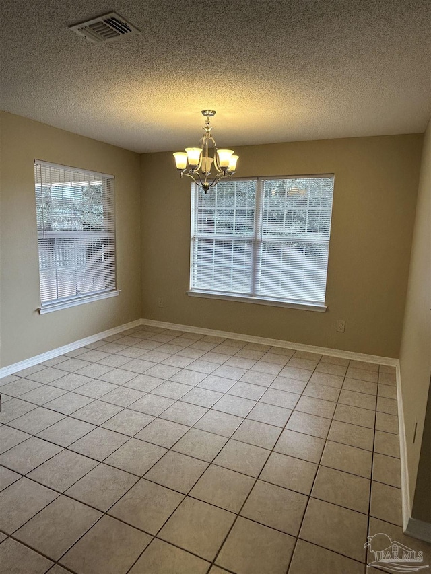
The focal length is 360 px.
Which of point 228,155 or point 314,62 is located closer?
point 314,62

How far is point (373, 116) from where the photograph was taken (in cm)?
296

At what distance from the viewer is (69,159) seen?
3789 mm

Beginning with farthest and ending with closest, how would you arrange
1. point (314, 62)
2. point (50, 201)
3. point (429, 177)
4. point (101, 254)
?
point (101, 254) > point (50, 201) > point (429, 177) > point (314, 62)

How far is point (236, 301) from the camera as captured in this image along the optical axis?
4520 mm

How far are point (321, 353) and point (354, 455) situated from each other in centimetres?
187

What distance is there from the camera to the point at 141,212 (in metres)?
4.95

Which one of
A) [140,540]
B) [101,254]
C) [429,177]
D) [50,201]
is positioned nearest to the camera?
[140,540]

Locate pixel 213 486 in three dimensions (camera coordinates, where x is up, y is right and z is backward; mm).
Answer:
(-1111, -13, -1994)

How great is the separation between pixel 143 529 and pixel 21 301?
2.54 meters

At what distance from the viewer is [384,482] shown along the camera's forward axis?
206 cm

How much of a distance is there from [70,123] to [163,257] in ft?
6.51

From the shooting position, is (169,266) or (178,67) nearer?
(178,67)

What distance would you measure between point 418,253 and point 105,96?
8.96 ft

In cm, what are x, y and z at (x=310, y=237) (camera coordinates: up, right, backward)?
(57, 107, -406)

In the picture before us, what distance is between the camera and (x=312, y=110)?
2877 mm

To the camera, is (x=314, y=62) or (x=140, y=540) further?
(x=314, y=62)

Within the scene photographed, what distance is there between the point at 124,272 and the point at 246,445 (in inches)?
121

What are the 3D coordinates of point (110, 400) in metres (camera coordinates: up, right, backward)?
(-0.93, -0.85, -2.92)

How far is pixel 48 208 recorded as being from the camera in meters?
3.62

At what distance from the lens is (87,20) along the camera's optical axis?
1674 millimetres

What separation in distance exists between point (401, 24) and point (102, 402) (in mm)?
3035

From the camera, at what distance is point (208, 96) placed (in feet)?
8.60
